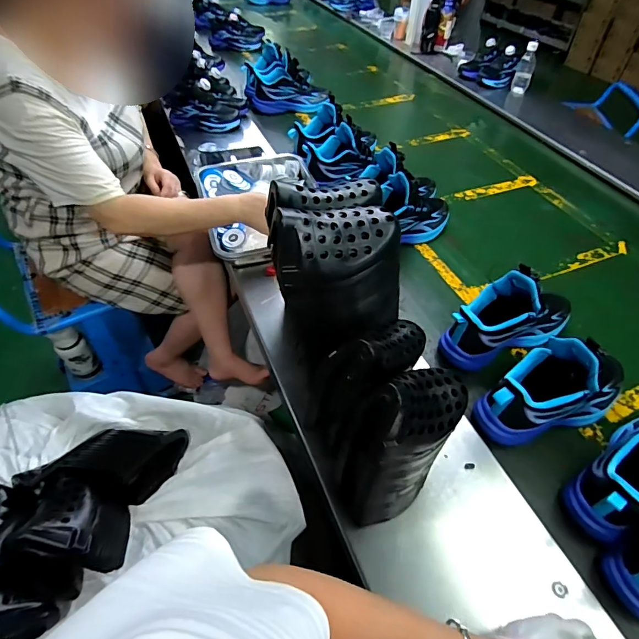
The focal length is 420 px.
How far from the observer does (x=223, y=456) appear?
599 mm

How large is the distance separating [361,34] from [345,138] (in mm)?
1510

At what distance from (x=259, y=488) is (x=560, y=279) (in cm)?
73.8

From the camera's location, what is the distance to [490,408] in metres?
0.608

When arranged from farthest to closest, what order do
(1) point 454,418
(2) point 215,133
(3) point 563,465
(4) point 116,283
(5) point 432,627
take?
(2) point 215,133, (4) point 116,283, (3) point 563,465, (1) point 454,418, (5) point 432,627

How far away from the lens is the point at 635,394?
2.280 ft

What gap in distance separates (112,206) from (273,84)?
90.3 cm

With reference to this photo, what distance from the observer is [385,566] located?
19.68 inches

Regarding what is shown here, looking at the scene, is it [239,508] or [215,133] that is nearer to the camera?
[239,508]

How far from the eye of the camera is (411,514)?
537 mm

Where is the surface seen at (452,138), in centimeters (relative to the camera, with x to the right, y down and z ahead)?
(41.8, -57.1, 131.6)

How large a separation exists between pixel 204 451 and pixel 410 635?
0.389m

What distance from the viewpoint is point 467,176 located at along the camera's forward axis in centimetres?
120.1

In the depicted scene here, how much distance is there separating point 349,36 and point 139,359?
1.965 metres

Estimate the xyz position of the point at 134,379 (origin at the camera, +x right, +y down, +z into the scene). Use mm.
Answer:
(-540, 175, 1224)

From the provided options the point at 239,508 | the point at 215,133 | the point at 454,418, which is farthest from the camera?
the point at 215,133

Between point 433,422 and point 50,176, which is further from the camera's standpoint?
point 50,176

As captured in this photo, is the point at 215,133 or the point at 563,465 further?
the point at 215,133

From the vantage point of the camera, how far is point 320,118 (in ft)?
3.717

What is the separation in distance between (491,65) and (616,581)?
173.9cm

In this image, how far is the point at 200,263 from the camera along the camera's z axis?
0.957m

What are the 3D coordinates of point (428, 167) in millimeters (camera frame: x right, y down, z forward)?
(328, -458, 1255)

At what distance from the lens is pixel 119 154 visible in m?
0.831
